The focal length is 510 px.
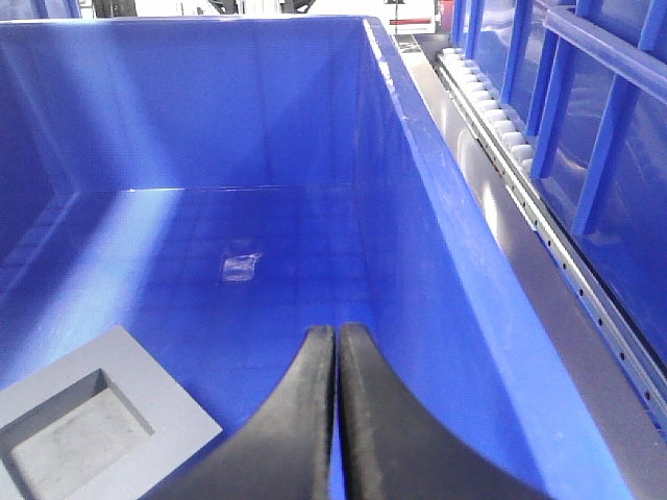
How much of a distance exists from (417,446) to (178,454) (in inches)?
6.98

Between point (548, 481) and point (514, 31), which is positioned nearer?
point (548, 481)

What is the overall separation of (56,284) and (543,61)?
0.53 metres

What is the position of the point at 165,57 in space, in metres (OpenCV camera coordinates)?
(-0.154, -0.159, 0.473)

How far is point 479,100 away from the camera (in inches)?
30.45

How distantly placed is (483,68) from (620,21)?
429mm

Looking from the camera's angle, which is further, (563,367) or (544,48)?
(544,48)

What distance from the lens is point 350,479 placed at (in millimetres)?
78

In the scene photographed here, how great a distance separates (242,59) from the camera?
18.82 inches

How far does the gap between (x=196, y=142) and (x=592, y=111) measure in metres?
0.37

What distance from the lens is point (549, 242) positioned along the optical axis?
495 mm

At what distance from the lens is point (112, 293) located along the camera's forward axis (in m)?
0.42

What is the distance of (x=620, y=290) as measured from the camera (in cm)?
39.6

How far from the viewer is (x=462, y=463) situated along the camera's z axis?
0.216ft

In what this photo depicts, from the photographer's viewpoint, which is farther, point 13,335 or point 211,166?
point 211,166

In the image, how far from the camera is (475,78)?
827 mm

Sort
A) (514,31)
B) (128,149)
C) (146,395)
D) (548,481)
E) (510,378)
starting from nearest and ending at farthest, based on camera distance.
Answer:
(548,481) < (510,378) < (146,395) < (128,149) < (514,31)

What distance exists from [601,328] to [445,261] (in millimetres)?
273

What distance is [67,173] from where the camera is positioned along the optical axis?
537mm

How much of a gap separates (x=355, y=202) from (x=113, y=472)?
34.9 centimetres

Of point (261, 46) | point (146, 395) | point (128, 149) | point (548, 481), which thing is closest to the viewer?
point (548, 481)

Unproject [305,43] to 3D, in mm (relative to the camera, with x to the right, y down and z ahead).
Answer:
(-26, -173, 473)

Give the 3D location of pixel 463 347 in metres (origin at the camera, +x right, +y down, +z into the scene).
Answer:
(0.042, 0.037, 0.167)
